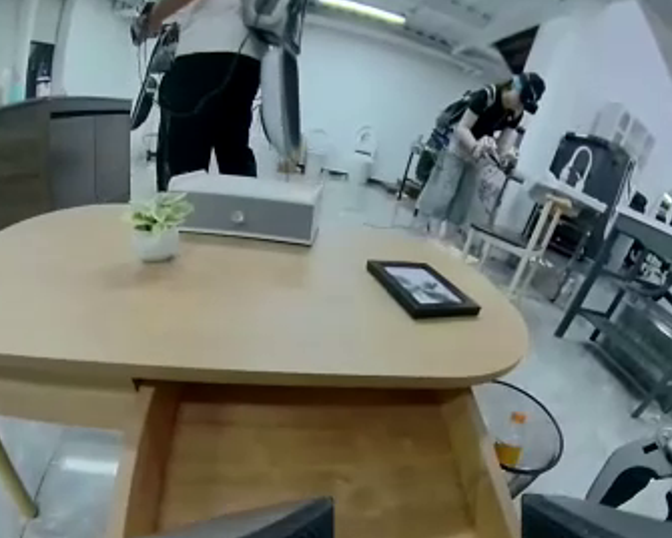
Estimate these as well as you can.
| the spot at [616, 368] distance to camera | 112.3 cm |
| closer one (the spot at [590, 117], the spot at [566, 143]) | the spot at [566, 143] |
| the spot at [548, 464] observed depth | 34.9 cm |
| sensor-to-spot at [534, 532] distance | 5.1 cm |
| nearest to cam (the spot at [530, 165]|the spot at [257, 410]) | the spot at [257, 410] |
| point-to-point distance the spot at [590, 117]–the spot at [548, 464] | 412.9 cm |
